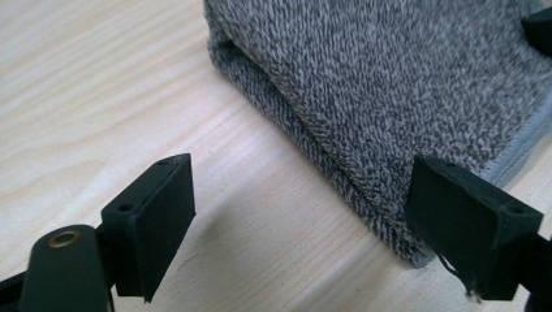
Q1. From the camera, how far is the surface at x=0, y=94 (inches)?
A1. 5.6

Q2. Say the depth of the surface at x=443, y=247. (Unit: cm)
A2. 7.6

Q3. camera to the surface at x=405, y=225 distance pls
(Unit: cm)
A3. 9.0

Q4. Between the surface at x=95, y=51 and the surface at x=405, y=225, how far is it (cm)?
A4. 17.1

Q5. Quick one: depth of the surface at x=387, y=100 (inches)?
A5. 4.0

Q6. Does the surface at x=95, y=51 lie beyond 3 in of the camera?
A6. yes

